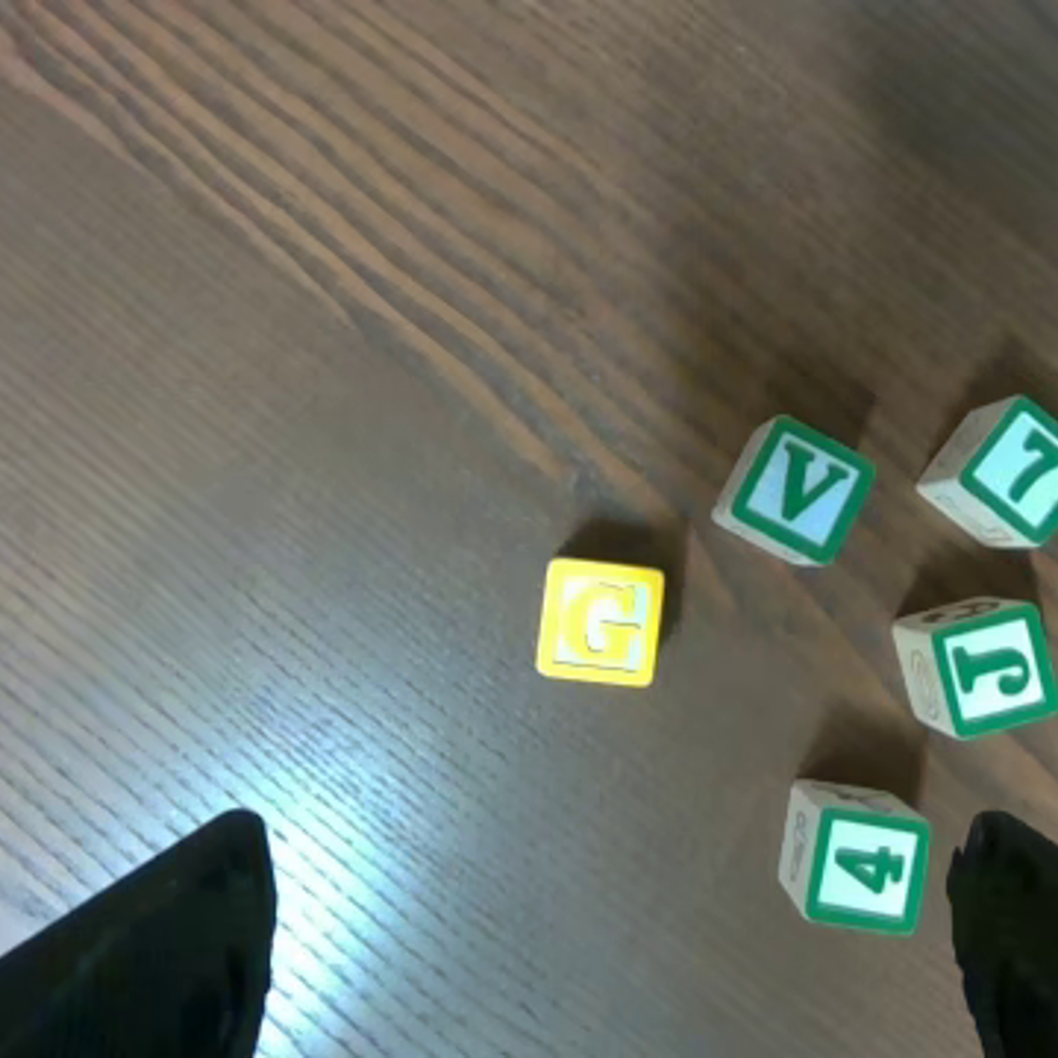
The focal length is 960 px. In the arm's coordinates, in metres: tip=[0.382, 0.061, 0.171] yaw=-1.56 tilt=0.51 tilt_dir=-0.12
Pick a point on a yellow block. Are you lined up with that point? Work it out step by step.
Yellow block: pixel (603, 601)
Spot straight below the gripper: (556, 677)
Offset right in the image: about 0.010 m
Offset up in the image: about 0.023 m
Image right, in the arm's axes = (cos(yaw), sin(yaw)) = (cos(-1.56), sin(-1.56)) = (0.011, -1.000)
Image up, in the arm's axes = (-sin(yaw), cos(yaw)) = (1.000, 0.011)
Move = offset right * image right + offset up * image up = 0.010 * (0.011, -1.000) + 0.023 * (1.000, 0.011) = (0.023, -0.010) m
New position = tip + move = (0.382, 0.061) + (0.023, -0.010) = (0.405, 0.051) m
Distance to move = sqrt(0.023^2 + (-0.010)^2) = 0.025 m
Lined up (within 0.02 m)? 0.025 >= 0.02, so no
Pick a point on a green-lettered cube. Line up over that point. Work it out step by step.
Green-lettered cube: pixel (856, 839)
Spot straight below the gripper: (556, 677)
Offset right in the image: about 0.078 m
Offset up in the image: about -0.039 m
Image right, in the arm's axes = (cos(yaw), sin(yaw)) = (cos(-1.56), sin(-1.56)) = (0.011, -1.000)
Image up, in the arm's axes = (-sin(yaw), cos(yaw)) = (1.000, 0.011)
Move = offset right * image right + offset up * image up = 0.078 * (0.011, -1.000) + (-0.039) * (1.000, 0.011) = (-0.038, -0.078) m
New position = tip + move = (0.382, 0.061) + (-0.038, -0.078) = (0.344, -0.017) m
Distance to move = sqrt((-0.038)^2 + (-0.078)^2) = 0.087 m
Lined up already (within 0.02 m)? 0.087 >= 0.02, so no
